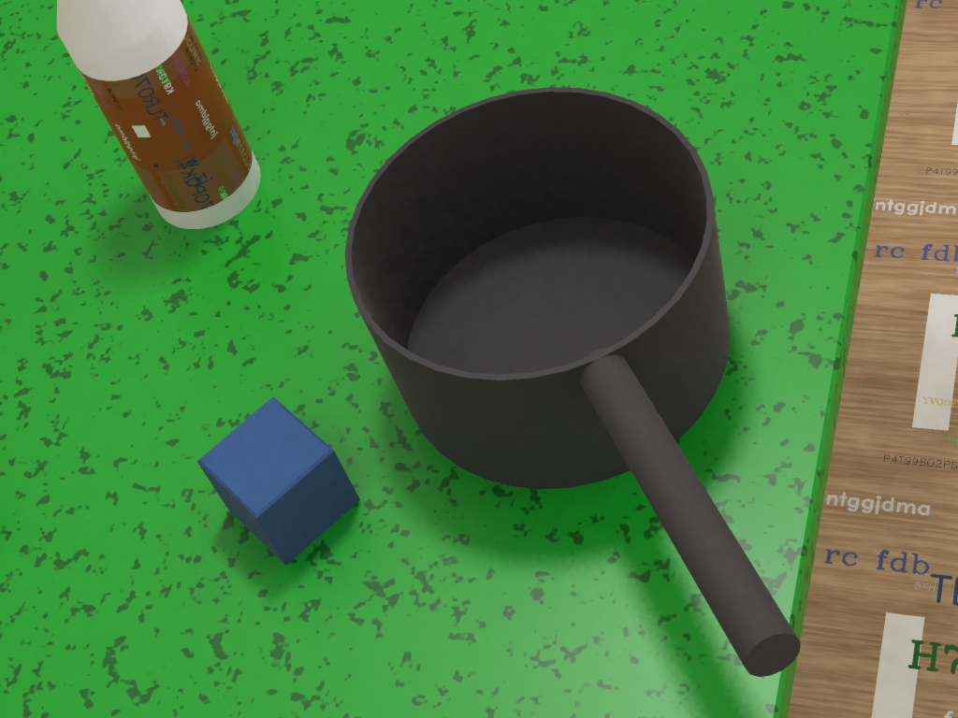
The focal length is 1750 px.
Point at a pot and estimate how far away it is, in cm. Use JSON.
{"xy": [554, 281], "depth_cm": 88.7}
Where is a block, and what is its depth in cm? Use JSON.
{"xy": [280, 480], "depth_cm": 80.0}
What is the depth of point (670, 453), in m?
0.693
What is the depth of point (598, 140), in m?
0.856
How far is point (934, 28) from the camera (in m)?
1.826
